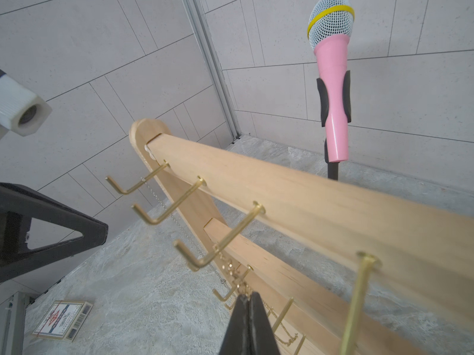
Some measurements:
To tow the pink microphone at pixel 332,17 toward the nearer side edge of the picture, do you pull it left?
no

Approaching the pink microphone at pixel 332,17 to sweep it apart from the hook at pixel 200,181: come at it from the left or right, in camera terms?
left

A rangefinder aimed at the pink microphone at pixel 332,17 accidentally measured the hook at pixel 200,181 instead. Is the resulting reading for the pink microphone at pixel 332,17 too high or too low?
too low

